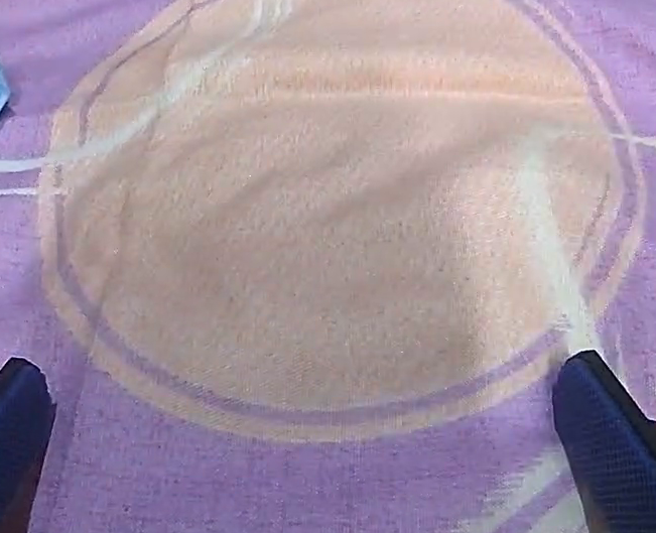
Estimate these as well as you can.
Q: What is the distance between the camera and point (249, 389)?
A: About 115 millimeters
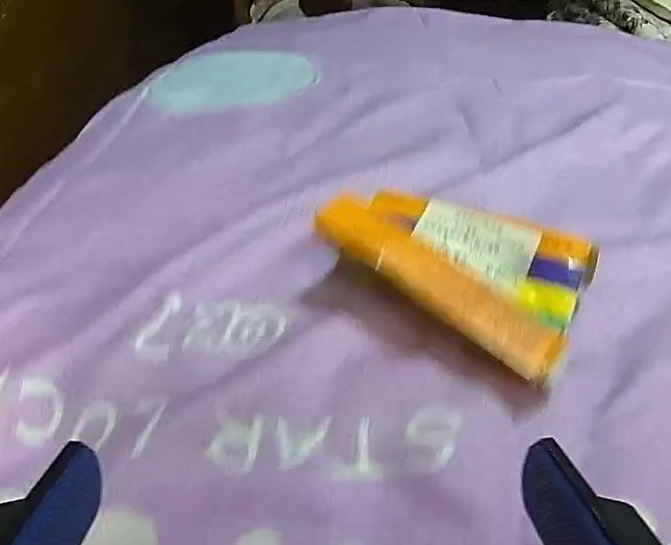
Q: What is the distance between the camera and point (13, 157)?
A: About 426 millimeters
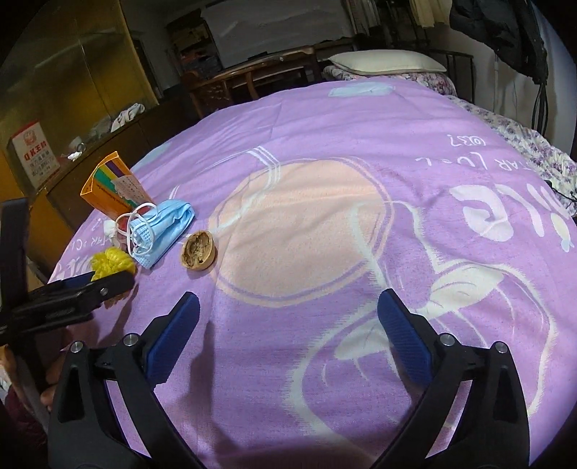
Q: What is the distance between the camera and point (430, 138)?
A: About 200 millimeters
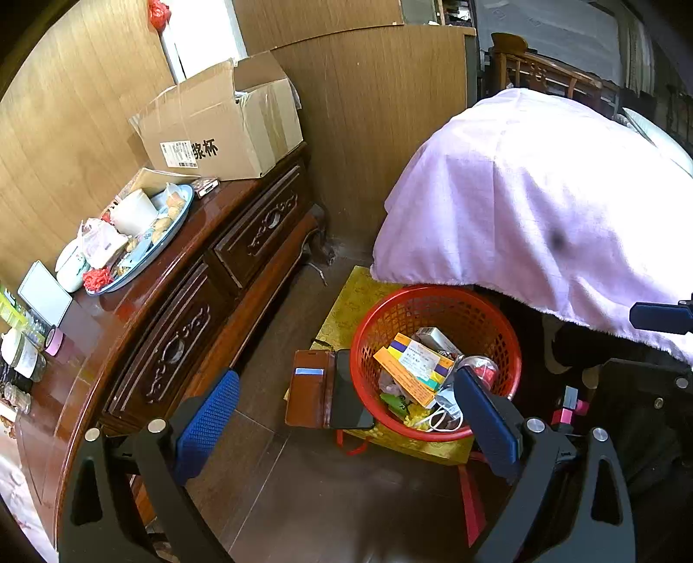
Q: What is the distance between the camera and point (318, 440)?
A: About 560 millimeters
